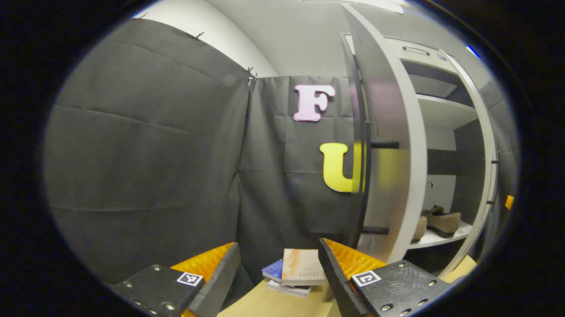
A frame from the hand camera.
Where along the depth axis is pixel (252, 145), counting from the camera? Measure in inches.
44.6 inches.

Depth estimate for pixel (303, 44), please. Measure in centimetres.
203.9 centimetres.

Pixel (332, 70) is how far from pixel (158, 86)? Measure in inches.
121.6 inches.

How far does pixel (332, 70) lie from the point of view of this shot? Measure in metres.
2.638 metres.

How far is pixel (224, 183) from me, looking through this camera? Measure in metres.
0.967 metres.

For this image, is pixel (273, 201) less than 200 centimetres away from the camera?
Yep.

